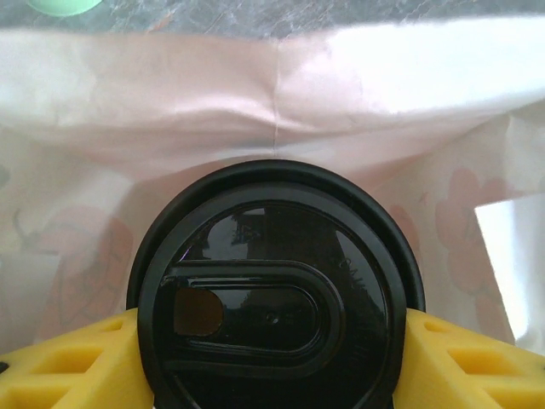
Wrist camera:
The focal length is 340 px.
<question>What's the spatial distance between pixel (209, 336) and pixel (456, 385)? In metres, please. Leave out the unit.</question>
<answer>0.056</answer>
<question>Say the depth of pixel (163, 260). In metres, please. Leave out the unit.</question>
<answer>0.086</answer>
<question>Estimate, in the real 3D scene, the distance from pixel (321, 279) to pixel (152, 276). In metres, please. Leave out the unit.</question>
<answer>0.043</answer>
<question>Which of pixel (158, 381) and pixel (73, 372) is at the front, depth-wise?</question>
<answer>pixel (73, 372)</answer>
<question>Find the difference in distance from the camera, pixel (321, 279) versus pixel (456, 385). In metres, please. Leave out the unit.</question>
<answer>0.025</answer>
